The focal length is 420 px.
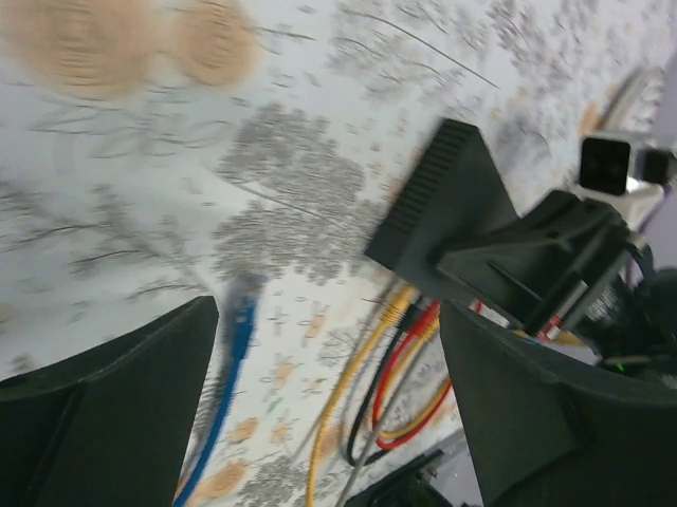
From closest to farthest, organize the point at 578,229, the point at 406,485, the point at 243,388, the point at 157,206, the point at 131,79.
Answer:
the point at 131,79
the point at 157,206
the point at 243,388
the point at 578,229
the point at 406,485

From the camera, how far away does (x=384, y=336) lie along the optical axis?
33.2 centimetres

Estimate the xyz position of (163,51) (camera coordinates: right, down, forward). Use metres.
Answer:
(-0.055, -0.068, 0.135)

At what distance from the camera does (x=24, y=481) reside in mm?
61

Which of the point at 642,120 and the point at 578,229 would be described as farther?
the point at 642,120

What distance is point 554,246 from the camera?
10.91 inches

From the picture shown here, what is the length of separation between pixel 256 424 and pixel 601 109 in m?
0.504

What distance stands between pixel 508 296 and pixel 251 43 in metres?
0.230

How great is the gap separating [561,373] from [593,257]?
240mm

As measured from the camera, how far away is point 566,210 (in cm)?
29.2

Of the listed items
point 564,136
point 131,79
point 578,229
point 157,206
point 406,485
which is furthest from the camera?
point 406,485

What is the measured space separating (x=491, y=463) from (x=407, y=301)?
8.20 inches

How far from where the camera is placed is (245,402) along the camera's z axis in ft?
0.799

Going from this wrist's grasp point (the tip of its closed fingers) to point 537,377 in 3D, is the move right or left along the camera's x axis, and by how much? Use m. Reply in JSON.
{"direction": "right", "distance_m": 0.041}

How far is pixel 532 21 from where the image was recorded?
11.29 inches

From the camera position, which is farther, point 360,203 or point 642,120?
point 642,120

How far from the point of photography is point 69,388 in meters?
0.069

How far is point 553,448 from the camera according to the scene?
0.241 feet

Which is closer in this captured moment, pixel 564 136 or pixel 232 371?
pixel 232 371

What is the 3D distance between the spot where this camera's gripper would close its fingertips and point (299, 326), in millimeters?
102

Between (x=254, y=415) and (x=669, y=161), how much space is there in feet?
1.057

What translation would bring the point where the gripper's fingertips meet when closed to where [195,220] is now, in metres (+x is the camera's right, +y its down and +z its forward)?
(-0.054, -0.033, 0.022)

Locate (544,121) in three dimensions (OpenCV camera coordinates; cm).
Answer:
(19.5, -12.4, 37.5)

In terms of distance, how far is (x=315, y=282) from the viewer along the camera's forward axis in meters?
0.240

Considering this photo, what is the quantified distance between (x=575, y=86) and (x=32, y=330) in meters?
0.461

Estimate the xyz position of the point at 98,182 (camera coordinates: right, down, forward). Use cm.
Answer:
(-7.8, -2.5, 13.9)

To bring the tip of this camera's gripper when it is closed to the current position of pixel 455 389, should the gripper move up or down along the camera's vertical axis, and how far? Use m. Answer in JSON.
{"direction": "down", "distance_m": 0.024}
